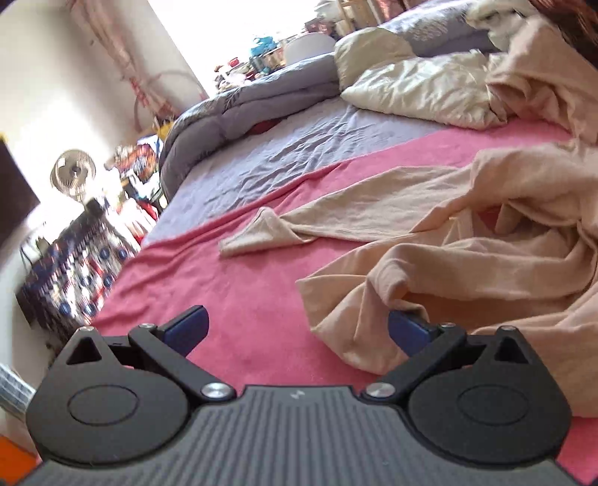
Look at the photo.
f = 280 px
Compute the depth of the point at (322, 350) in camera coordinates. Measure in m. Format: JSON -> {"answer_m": 0.18}
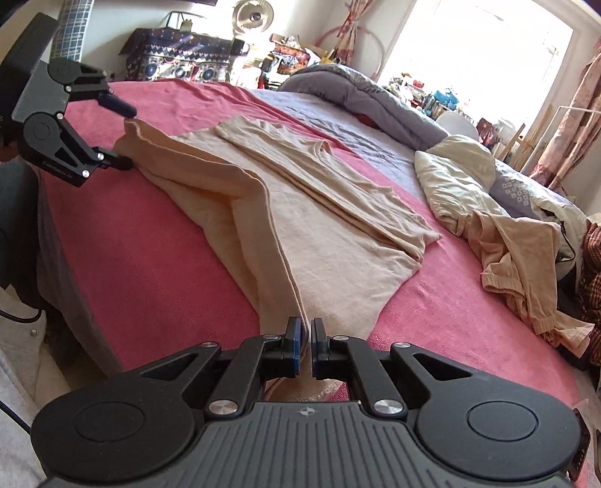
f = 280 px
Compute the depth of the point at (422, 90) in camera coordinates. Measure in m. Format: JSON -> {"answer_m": 2.46}
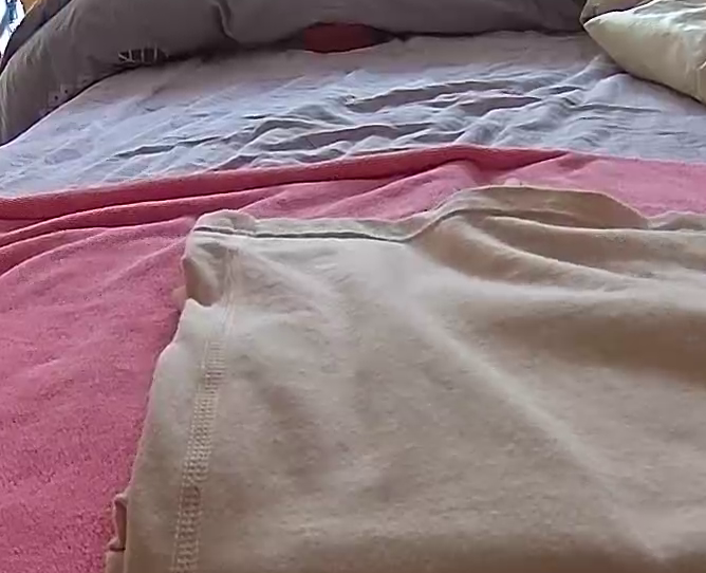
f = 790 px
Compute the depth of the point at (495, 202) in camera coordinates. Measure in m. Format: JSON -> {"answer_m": 0.32}
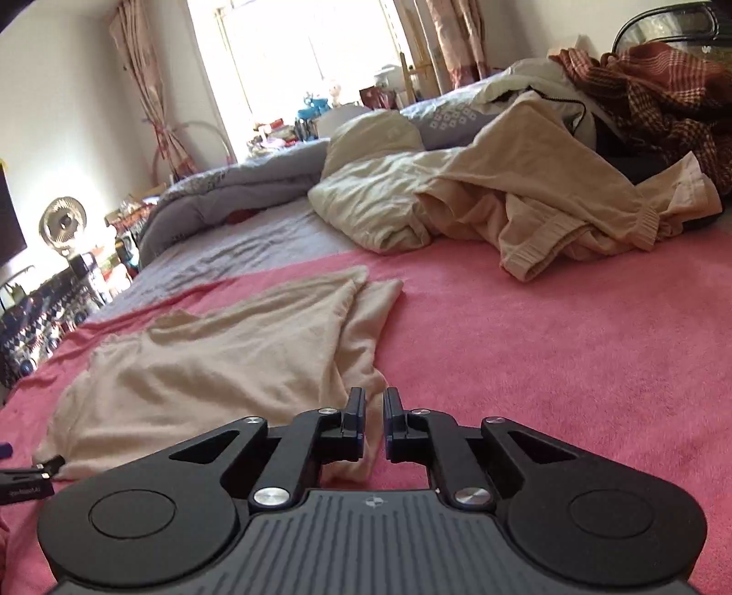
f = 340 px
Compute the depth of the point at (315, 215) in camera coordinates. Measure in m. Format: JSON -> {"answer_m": 0.72}
